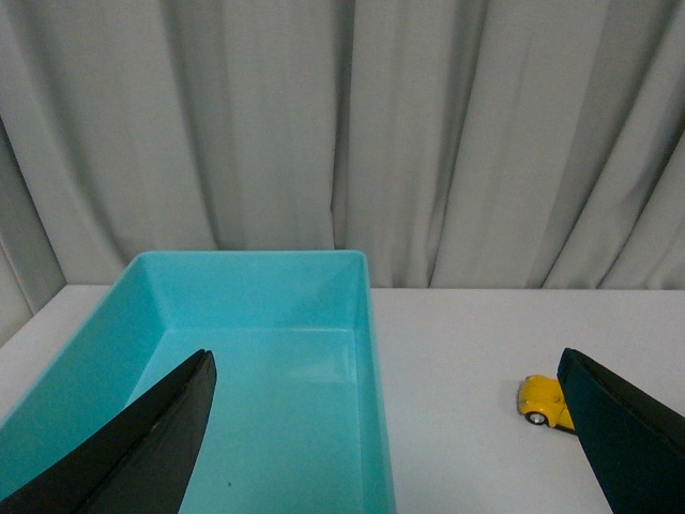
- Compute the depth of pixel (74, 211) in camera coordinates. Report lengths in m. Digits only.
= 0.504
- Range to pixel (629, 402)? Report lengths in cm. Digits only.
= 8.0
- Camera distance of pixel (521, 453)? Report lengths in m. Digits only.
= 0.365
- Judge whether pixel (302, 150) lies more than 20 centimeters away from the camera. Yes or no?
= yes
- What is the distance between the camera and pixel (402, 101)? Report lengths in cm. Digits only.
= 42.6
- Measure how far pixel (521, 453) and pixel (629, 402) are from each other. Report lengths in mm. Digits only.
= 332
